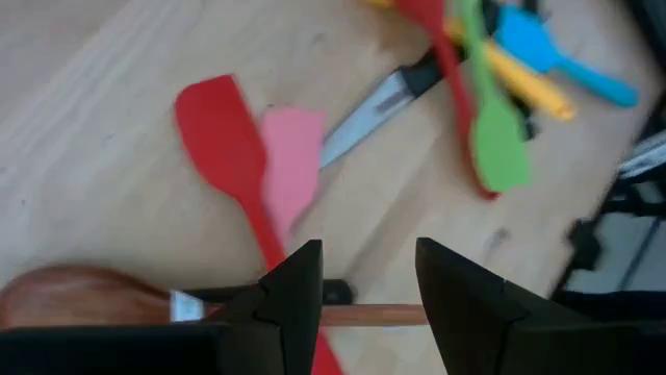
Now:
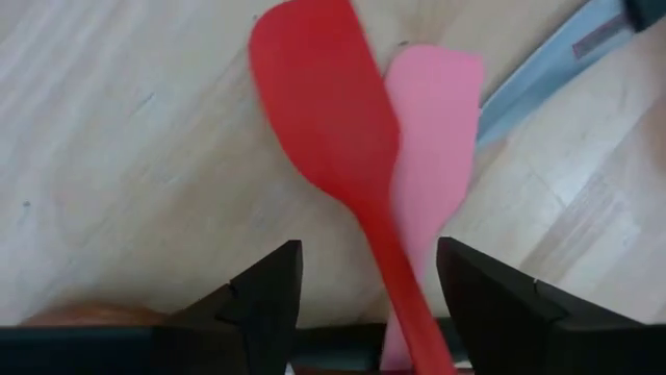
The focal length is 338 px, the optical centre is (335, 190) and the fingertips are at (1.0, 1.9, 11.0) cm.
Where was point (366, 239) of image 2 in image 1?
[247, 218]
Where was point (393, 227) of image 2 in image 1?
[266, 212]
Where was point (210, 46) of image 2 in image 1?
[150, 107]
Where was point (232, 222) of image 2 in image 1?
[163, 212]
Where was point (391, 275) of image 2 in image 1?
[264, 241]
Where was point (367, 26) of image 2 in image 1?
[246, 95]
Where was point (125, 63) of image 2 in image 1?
[96, 117]
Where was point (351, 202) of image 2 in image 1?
[237, 196]
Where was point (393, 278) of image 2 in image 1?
[265, 243]
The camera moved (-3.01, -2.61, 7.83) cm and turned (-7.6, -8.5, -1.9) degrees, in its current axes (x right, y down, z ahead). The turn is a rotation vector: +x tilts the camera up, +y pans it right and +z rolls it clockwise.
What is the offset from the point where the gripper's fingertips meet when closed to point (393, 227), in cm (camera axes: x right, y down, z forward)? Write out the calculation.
Same point in image 1: (266, 212)
Lens distortion: small
With the camera's turn undone = (266, 212) rotated by (7.6, 8.5, 1.9) degrees = (317, 166)
Shift in x = 317 - 393 = -76 px
Pixels from centre = 317 - 335 = -18 px
Depth = (focal length * move right - pixels from centre * move ahead) / shift = (338 * (-3.01) - (-18) * 7.83) / (-76) = (-1017.38 - (-140.94)) / (-76) = -876.44 / (-76) = 11.5 cm
Right of the camera = (x - centre x) * depth / focal length = (393 - 335) * 11.5 / 338 = 2.0 cm
Down from the camera = (y - centre y) * depth / focal length = (227 - 190) * 11.5 / 338 = 1.3 cm
From the fingertips = (right, down, depth) - fingertips = (2.0, 1.3, 11.5) - (1.0, 1.9, 11.0) = (1.0, -0.6, 0.5) cm
If I closed now, would that point be between the fingertips? maybe
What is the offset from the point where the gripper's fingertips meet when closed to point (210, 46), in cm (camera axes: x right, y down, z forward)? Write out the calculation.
Same point in image 1: (150, 107)
Lens distortion: small
With the camera's turn undone = (150, 107) rotated by (7.6, 8.5, 1.9) degrees = (208, 60)
Shift in y = 60 - 46 = 14 px
Pixels from centre = 60 - 190 = -130 px
Depth = (focal length * move down - pixels from centre * move ahead) / shift = (338 * (-2.61) - (-130) * 7.83) / 14 = (-882.18 - (-1017.9)) / 14 = 135.72 / 14 = 9.7 cm
Right of the camera = (x - centre x) * depth / focal length = (210 - 335) * 9.7 / 338 = -3.6 cm
Down from the camera = (y - centre y) * depth / focal length = (46 - 190) * 9.7 / 338 = -4.1 cm
From the fingertips = (right, down, depth) - fingertips = (-3.6, -4.1, 9.7) - (1.0, 1.9, 11.0) = (-4.6, -6.0, -1.3) cm
If I closed now, would that point be between the fingertips? no
